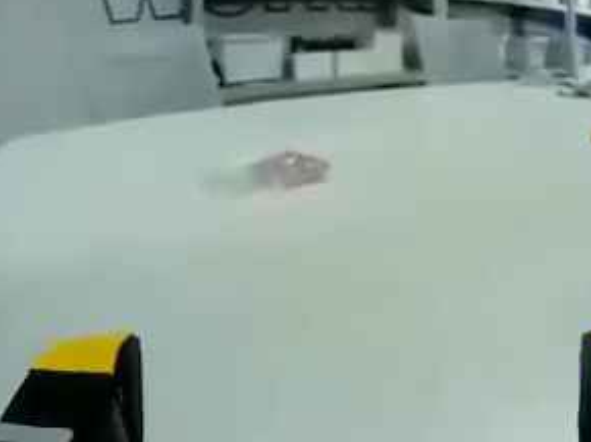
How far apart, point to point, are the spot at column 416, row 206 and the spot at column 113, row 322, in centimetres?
distance from the spot at column 416, row 206 to the spot at column 113, row 322 is roughly 27.4 centimetres
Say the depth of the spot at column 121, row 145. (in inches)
From where the picture was taken, the spot at column 121, row 145 is about 30.4 inches away.
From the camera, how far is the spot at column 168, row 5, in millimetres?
From the lens, the spot at column 168, row 5 is about 2281 millimetres away.
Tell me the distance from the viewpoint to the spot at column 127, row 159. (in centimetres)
Measured from the camera, the spot at column 127, row 159 is 64.8 centimetres away.
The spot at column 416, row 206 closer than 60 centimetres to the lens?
Yes.
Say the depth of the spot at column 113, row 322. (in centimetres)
The camera sees the spot at column 113, row 322 at a depth of 24.6 centimetres.
